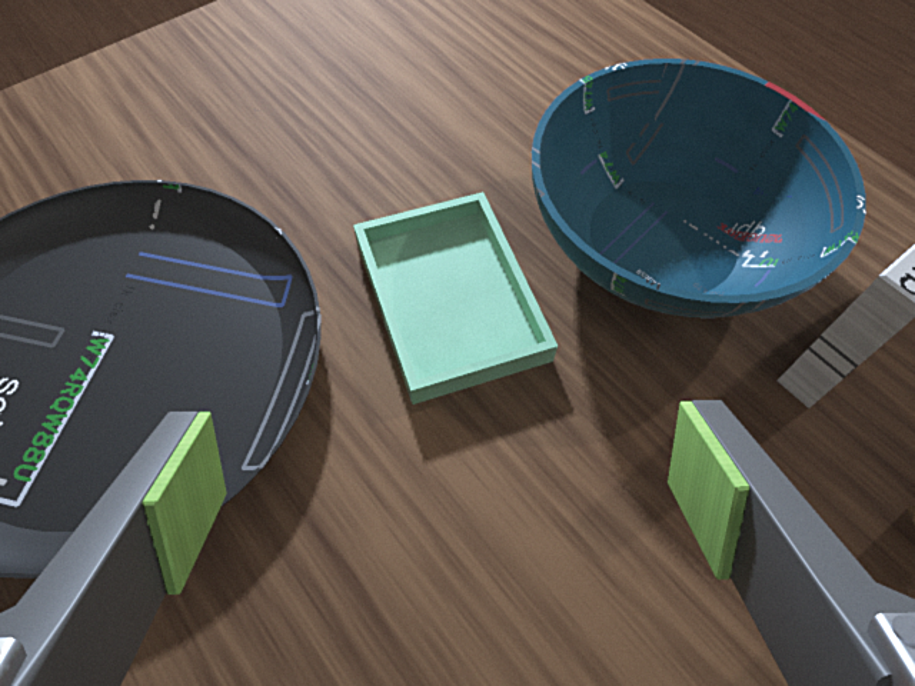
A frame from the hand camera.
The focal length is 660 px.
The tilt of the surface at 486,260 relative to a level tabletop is 0 deg.
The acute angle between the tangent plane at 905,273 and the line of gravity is 90 deg.
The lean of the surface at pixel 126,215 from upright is 65 deg.
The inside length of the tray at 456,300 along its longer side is 7 centimetres.
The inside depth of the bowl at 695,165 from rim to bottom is 4 centimetres.
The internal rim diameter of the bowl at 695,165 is 11 centimetres.
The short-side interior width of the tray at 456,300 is 5 centimetres.
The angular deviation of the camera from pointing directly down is 30 deg.
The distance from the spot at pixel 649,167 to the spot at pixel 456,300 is 10 centimetres.
